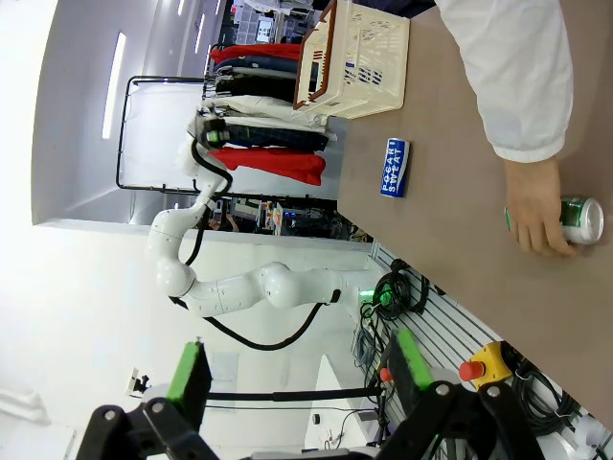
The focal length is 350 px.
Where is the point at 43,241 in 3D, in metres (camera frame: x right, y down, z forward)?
(-1.585, 0.021, 1.644)

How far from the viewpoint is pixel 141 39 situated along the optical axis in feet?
10.429

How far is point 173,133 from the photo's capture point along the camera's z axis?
2.527 meters

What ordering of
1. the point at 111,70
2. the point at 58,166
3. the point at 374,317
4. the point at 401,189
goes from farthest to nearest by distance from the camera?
the point at 111,70, the point at 58,166, the point at 374,317, the point at 401,189

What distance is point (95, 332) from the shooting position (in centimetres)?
181.9

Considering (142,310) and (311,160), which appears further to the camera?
(311,160)

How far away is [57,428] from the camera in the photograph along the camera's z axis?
1.964m

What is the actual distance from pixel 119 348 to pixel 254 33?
245.33 inches

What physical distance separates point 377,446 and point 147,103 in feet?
8.918

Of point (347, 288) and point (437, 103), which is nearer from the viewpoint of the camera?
point (437, 103)

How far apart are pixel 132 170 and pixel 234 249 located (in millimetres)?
1325

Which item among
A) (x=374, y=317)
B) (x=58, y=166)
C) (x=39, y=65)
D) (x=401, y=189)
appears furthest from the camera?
(x=58, y=166)

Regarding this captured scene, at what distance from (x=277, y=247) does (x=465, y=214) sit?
1.497 metres

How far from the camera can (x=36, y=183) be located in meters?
1.663

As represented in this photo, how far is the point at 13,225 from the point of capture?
1582 millimetres

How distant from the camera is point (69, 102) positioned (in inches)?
76.14

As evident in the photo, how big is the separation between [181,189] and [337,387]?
2094 millimetres

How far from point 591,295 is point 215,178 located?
101.5 centimetres

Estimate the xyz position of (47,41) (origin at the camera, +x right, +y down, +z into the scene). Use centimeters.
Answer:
(-158.7, -119.6, 141.2)

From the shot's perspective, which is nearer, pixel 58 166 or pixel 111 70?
pixel 58 166

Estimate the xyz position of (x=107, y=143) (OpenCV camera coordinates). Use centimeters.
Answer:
(-191.1, -90.3, 283.4)

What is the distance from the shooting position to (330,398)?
76.9cm

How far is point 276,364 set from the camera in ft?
6.871
